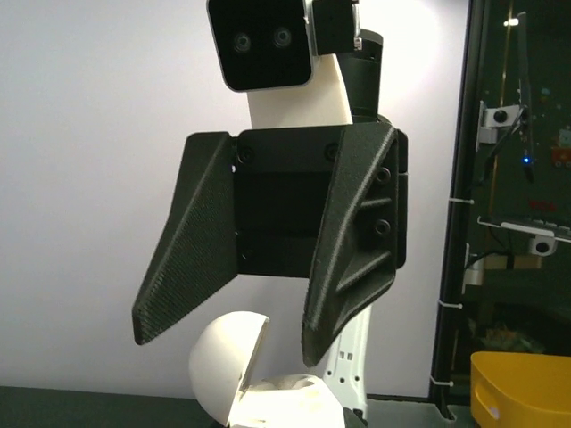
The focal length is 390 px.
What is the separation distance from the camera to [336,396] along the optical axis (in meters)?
0.47

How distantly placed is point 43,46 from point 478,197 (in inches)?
34.83

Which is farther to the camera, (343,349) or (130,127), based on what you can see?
(130,127)

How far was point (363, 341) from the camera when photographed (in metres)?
0.49

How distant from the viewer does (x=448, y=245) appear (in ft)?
2.48

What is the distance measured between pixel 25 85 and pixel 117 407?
633 mm

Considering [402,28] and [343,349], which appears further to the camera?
[402,28]

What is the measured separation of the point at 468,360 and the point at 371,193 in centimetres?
75.8

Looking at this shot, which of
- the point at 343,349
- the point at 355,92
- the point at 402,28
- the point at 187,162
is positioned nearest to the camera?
the point at 187,162

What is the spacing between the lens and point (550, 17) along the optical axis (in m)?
2.34

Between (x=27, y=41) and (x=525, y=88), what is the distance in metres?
0.88

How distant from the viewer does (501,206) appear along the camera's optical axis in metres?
0.76

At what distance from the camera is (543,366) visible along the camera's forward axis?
745mm

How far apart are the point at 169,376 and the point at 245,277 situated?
9.95 inches

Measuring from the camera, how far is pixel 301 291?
30.23 inches

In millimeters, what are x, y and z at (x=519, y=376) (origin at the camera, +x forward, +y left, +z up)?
(741, -455, -317)

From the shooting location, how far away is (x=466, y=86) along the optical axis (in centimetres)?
73.3

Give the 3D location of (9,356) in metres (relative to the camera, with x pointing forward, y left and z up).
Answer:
(0.777, 0.557, -0.287)

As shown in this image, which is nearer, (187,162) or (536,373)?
(187,162)

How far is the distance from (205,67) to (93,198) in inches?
13.18

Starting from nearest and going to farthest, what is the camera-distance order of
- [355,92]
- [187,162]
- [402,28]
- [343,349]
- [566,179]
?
[187,162]
[355,92]
[343,349]
[402,28]
[566,179]

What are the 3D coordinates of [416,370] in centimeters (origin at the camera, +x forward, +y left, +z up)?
(78.8, -26.8, -32.1)

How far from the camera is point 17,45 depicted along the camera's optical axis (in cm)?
74.2
